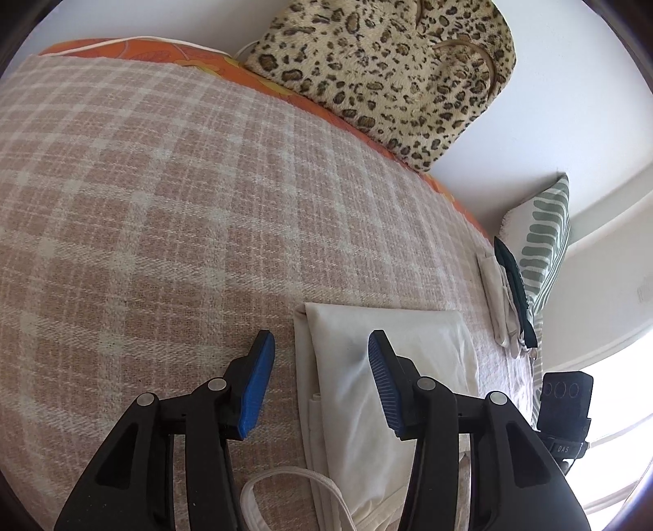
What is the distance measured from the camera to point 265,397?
0.108 metres

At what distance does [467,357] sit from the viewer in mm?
200

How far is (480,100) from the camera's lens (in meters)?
0.291

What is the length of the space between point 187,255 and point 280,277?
0.054m

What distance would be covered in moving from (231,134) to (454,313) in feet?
0.828

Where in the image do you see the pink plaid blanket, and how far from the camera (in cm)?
[163,204], 11.4 cm

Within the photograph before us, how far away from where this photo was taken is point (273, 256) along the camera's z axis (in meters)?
0.146

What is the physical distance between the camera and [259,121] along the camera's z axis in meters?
0.192

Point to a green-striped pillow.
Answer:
(543, 237)

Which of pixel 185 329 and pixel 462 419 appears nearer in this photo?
pixel 462 419

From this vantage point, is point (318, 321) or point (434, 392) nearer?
point (434, 392)

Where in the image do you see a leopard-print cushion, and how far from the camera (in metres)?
(388,70), 0.260 metres

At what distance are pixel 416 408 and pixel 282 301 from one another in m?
0.091

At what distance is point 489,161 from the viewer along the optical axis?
0.517 m

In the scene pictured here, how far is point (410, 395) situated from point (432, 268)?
222 mm

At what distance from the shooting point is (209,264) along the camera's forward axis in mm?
119

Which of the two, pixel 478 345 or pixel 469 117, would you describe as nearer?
pixel 478 345

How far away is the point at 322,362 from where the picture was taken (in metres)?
0.113

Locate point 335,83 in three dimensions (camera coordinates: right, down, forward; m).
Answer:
(0.019, -0.248, 0.265)

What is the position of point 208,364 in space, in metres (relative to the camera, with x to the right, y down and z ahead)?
(-0.051, 0.042, 0.099)
